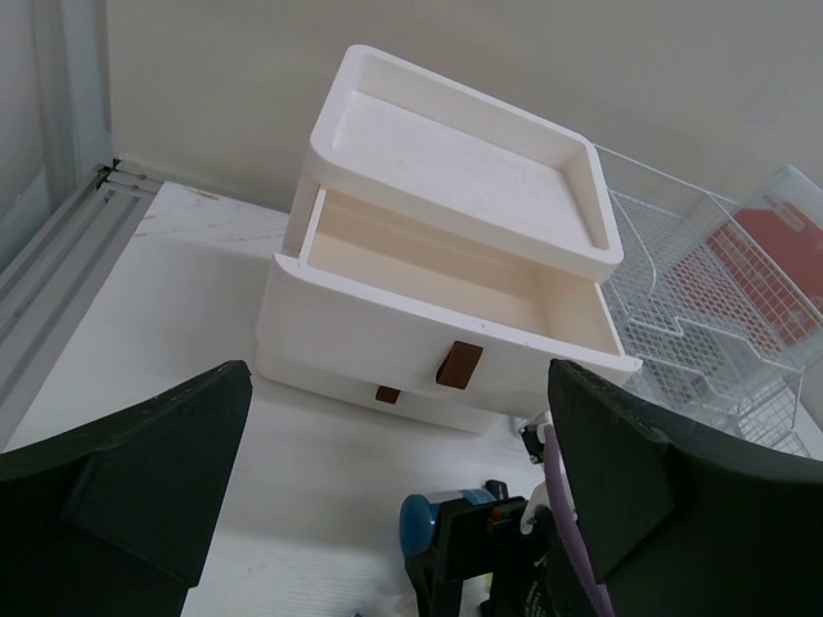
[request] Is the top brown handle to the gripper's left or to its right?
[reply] Right, no doubt.
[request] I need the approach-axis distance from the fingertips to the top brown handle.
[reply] About 101 mm.
